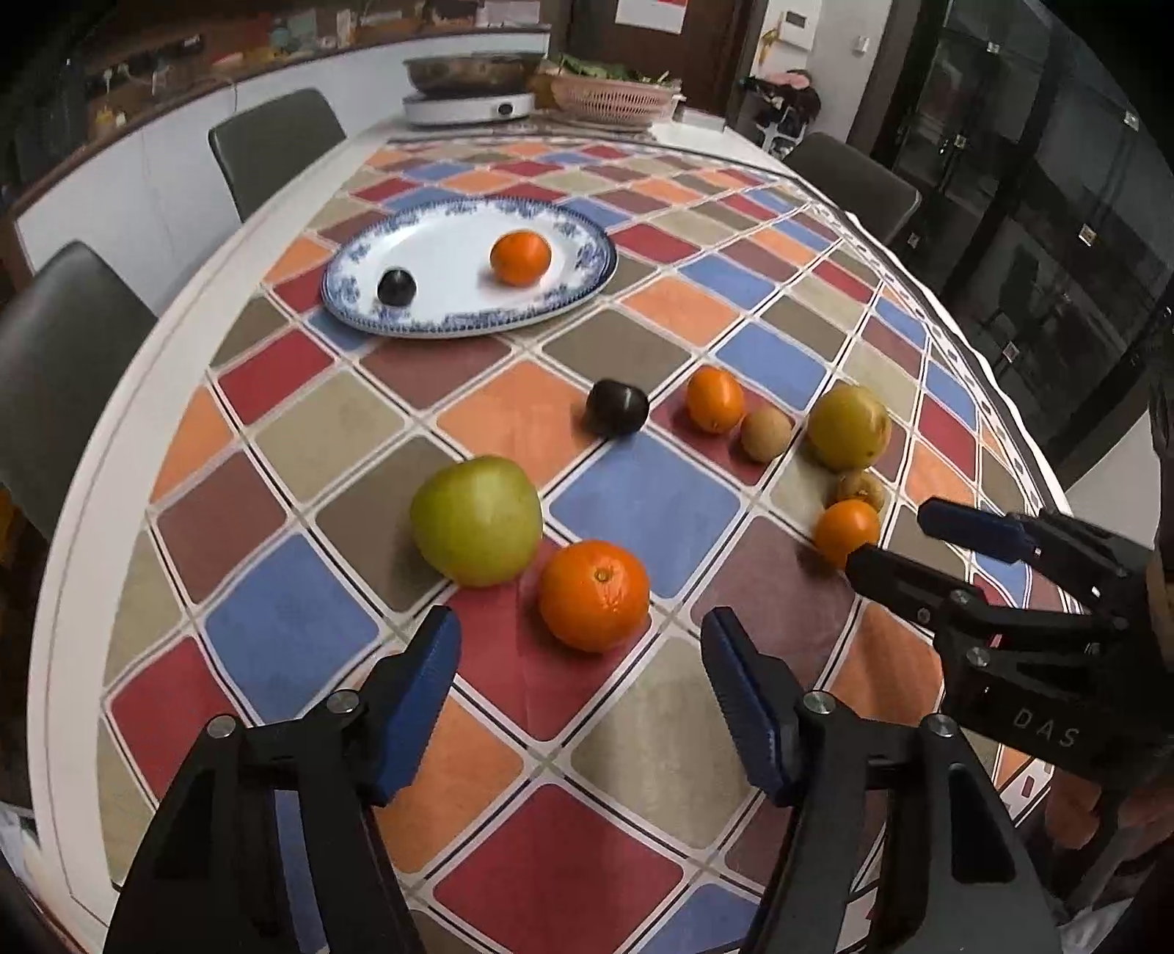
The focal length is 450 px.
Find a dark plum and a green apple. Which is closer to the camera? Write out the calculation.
Dark plum: at (397, 287), depth: about 24.1 cm
Green apple: at (475, 530), depth: about 14.2 cm
Compare the depths: 14.2 < 24.1
Closer: green apple
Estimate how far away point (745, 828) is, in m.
0.130
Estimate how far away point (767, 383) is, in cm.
25.7
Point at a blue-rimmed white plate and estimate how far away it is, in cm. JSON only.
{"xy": [448, 323], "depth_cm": 23.5}
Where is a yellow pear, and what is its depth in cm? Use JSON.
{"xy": [850, 428], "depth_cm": 19.8}
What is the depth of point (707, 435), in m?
0.227
